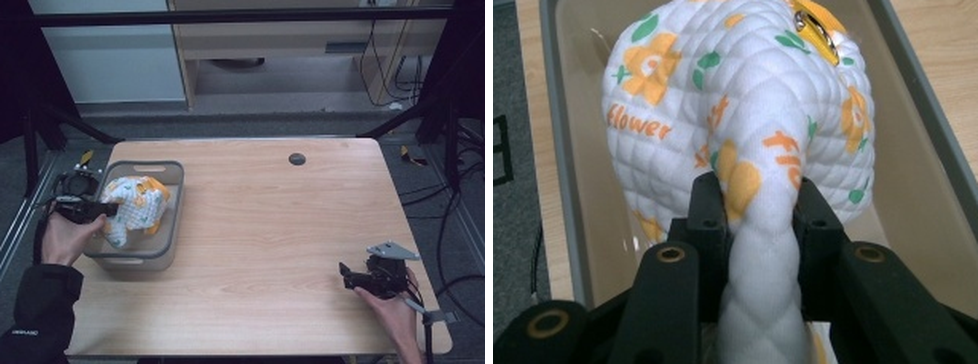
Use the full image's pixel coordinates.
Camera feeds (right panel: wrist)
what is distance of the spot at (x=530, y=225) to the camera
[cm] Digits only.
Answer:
82.1
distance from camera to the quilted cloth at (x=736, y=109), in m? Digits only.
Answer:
0.087
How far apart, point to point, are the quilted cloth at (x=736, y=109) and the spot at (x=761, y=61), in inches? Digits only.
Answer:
0.6
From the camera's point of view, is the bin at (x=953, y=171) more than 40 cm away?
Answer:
no
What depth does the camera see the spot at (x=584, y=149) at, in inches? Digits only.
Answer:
7.6
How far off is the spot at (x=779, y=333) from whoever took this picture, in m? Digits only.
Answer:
0.068
